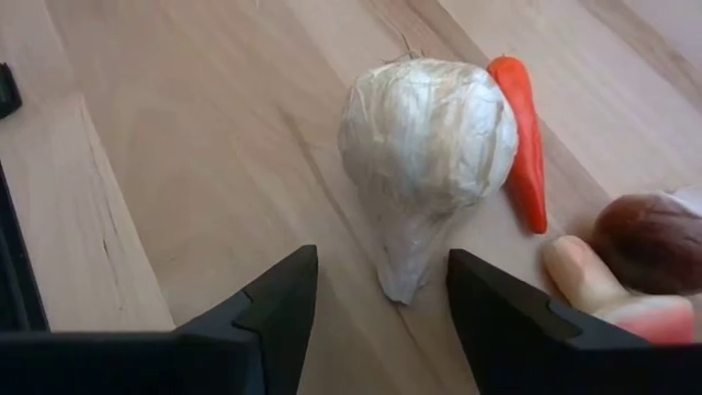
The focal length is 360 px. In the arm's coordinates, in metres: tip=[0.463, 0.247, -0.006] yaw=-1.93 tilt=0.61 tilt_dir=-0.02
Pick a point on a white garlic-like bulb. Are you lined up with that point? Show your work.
White garlic-like bulb: at (428, 144)
Going straight down, the gripper lands at: (387, 260)
Offset right in the picture ≈ 0.013 m
Offset up in the picture ≈ 0.021 m
Picture right, in the arm's axes = (cos(yaw), sin(yaw)) = (cos(-1.93), sin(-1.93)) = (-0.352, -0.936)
Picture up, in the arm's axes = (-sin(yaw), cos(yaw)) = (0.936, -0.352)
Move = offset right × picture right + offset up × picture up = 0.013 × (-0.352, -0.936) + 0.021 × (0.936, -0.352) = (0.015, -0.020) m
Goal = tip + move = (0.463, 0.247) + (0.015, -0.020) = (0.478, 0.227) m
Length of the move = √(0.015² + (-0.020)²) = 0.025 m
Lined up (within 0.02 m)? 0.025 ≥ 0.02, so no
